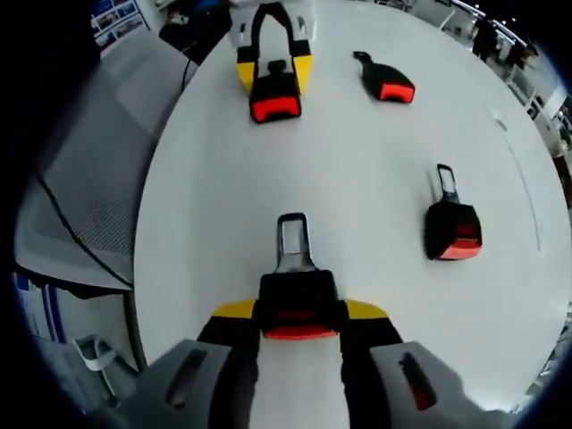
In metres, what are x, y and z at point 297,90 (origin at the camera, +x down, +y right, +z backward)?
(-0.127, 0.003, -0.155)

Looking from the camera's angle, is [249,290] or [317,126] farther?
[317,126]

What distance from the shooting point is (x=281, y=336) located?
0.320 ft

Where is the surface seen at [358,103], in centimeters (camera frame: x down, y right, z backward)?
(-13.2, 7.4, -17.7)

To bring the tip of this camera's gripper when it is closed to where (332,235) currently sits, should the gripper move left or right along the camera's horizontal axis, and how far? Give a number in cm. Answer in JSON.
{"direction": "right", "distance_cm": 2.4}

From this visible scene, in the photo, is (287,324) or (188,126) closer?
(287,324)

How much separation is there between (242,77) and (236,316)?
0.228 metres

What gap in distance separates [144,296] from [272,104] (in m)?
0.233

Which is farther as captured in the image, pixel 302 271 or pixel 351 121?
pixel 351 121

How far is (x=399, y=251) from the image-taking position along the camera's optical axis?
5.06 inches

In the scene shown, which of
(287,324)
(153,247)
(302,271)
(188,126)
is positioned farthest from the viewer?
(188,126)

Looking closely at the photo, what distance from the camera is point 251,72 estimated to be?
0.161 meters

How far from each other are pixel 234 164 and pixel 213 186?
2.9 centimetres

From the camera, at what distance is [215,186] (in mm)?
162

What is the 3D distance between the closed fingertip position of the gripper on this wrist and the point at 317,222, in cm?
6.3

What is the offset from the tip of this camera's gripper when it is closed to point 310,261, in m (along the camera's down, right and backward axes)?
(-0.032, 0.008, -0.003)

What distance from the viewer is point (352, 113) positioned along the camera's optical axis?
0.172 m

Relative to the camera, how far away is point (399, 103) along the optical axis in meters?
0.173

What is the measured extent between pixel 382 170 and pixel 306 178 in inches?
2.68

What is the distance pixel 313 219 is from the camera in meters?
0.143

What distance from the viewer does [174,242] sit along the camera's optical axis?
15.1cm

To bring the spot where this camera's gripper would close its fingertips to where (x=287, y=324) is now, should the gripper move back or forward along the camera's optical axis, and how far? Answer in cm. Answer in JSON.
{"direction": "back", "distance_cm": 2.6}

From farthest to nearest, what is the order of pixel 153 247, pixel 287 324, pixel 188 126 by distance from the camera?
pixel 188 126 → pixel 153 247 → pixel 287 324

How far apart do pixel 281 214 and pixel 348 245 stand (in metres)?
0.056

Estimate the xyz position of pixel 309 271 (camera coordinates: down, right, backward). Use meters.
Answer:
(0.034, 0.010, -0.121)

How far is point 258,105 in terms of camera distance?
15.5 cm

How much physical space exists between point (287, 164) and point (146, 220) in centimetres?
16.6
